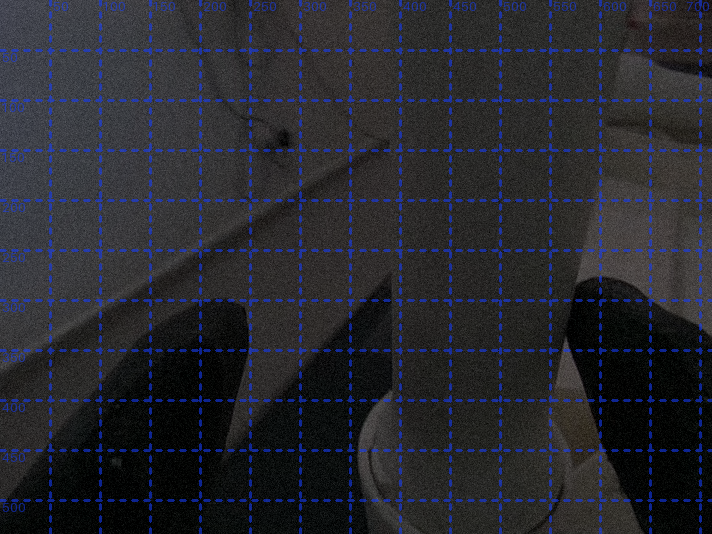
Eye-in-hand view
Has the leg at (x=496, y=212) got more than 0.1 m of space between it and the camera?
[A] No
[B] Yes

A

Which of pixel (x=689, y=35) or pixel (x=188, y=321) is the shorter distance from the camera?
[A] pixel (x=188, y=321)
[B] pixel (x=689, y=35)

A

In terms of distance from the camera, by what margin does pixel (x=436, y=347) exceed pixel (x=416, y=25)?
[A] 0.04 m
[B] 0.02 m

B

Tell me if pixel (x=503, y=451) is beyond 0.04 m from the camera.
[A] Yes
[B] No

A

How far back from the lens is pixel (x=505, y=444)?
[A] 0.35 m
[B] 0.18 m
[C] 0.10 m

C

